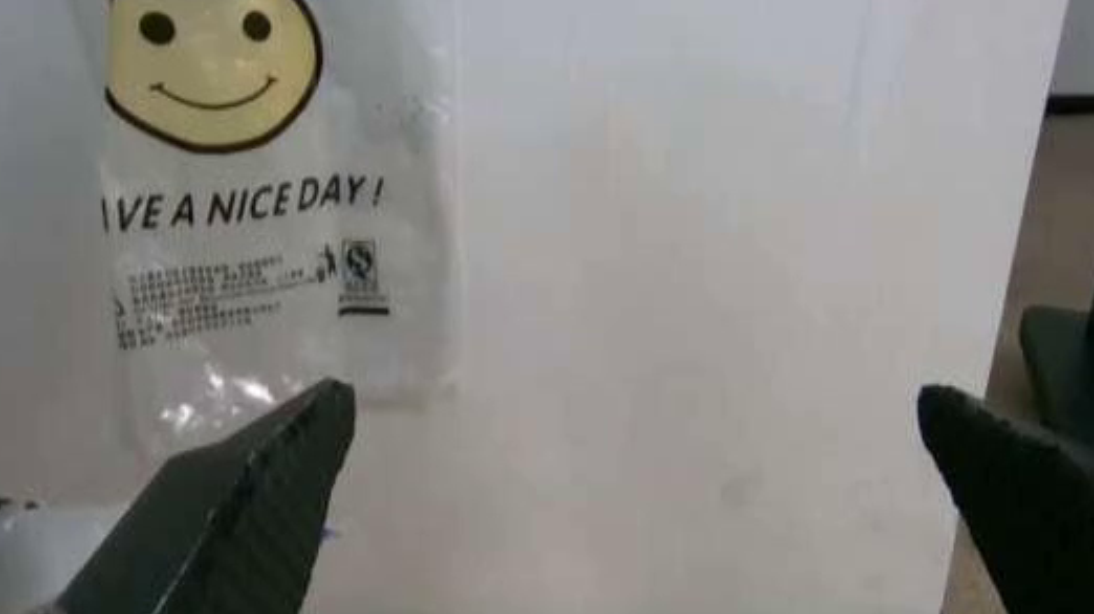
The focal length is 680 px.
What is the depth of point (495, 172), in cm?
45.9
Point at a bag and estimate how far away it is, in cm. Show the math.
Pixel: (265, 22)
Edge pixels: (99, 167), (451, 100)
Apparent span = sqrt((451 - 99)^2 + (167 - 100)^2) = 358 px
Physical span: about 21.0 cm
Depth = focal length * physical span / apparent span = 680 * 21.0 / 358 = 39.9 cm
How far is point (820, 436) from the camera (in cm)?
51.4
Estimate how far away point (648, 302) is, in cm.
48.5
